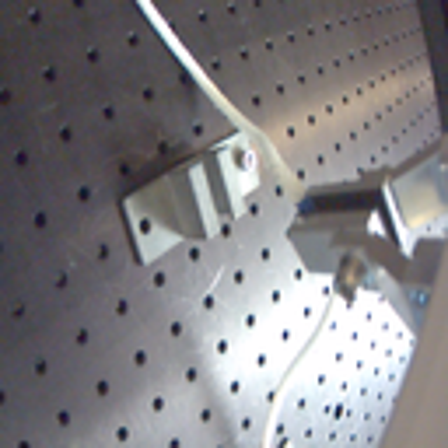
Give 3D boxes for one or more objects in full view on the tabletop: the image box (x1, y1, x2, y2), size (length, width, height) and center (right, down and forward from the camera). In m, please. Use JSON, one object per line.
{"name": "silver metal bracket", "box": [122, 133, 259, 266], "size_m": [0.088, 0.031, 0.029], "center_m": [-0.009, -0.014, 0.201]}

